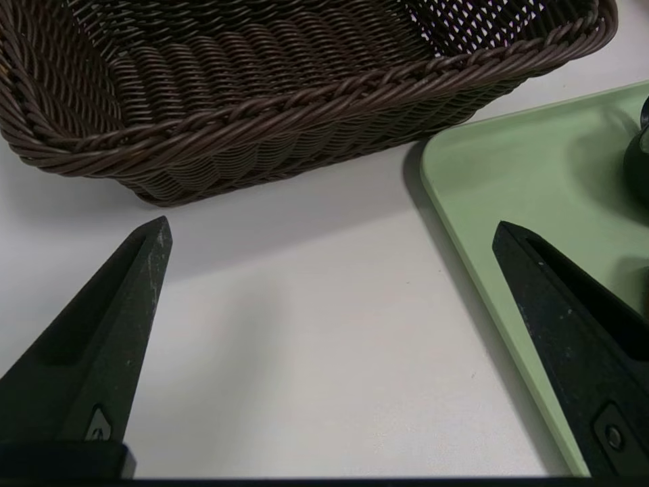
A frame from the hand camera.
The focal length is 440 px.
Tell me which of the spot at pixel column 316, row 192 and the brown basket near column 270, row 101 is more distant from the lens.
spot at pixel column 316, row 192
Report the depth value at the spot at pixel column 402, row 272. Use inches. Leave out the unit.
10.3
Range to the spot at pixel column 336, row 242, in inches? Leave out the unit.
10.5
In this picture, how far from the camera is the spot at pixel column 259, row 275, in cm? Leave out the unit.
25.2
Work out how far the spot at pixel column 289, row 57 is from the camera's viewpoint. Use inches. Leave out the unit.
12.4
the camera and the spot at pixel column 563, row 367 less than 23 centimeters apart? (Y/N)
Y
